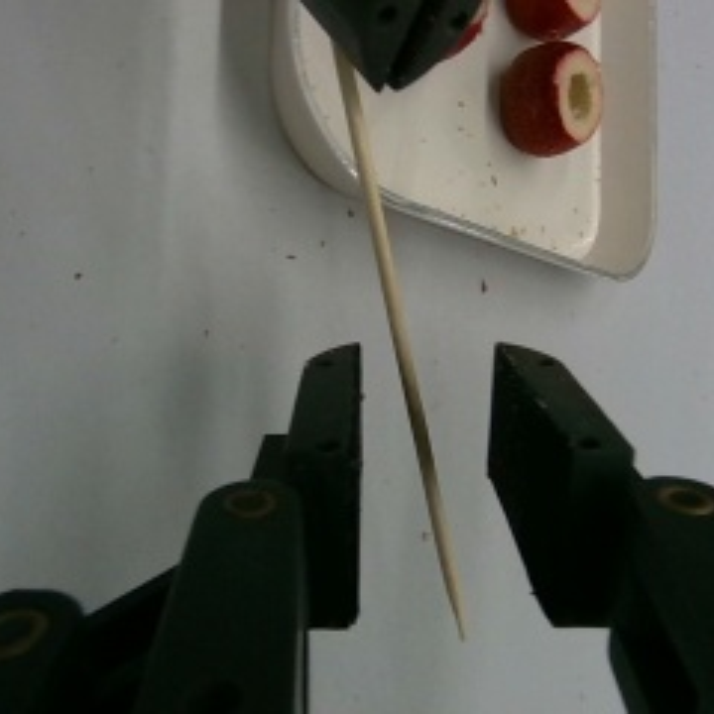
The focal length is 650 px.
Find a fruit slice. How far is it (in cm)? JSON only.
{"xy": [551, 81], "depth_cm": 17.3}
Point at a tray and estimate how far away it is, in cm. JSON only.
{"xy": [566, 206], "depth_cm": 21.2}
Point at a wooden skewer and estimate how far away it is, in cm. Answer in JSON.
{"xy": [358, 138], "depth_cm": 9.8}
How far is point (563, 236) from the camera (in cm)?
21.0
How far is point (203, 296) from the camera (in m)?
0.127
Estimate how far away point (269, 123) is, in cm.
13.8
